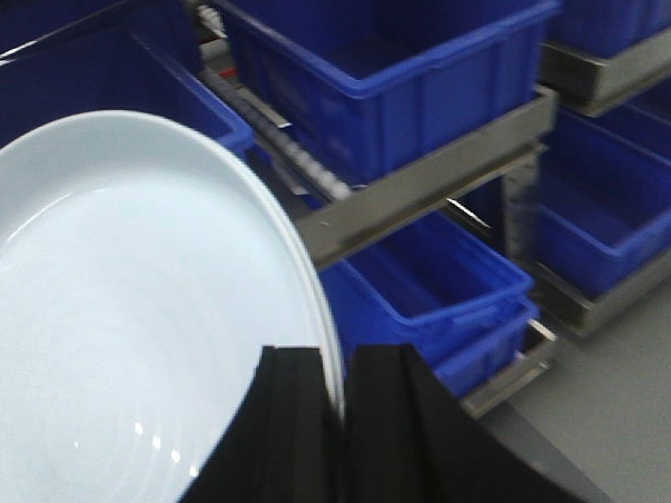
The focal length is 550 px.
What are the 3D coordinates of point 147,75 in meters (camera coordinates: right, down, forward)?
(-0.316, -0.297, 0.924)

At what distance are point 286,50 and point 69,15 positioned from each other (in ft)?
1.799

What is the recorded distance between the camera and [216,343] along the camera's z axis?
7.03 inches

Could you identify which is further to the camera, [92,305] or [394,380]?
[92,305]

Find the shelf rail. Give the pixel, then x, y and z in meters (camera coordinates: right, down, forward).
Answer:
[424,193], at (0.133, -0.087, 0.820)

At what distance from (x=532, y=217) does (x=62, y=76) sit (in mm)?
961

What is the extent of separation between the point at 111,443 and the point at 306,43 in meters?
1.043

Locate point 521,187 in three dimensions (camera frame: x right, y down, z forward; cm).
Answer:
(36.8, -12.7, 109.2)

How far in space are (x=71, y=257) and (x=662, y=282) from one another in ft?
5.320

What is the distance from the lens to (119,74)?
979mm

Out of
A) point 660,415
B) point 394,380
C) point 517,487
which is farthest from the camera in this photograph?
point 660,415

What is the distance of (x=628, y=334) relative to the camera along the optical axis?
1333 mm

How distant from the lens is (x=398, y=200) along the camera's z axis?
0.804 m

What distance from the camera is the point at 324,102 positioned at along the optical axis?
77.1 centimetres

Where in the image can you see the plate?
[124, 321]

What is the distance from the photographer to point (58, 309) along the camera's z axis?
0.204 m

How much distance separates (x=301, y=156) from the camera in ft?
2.897

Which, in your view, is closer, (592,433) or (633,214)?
(592,433)

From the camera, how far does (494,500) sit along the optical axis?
0.069m
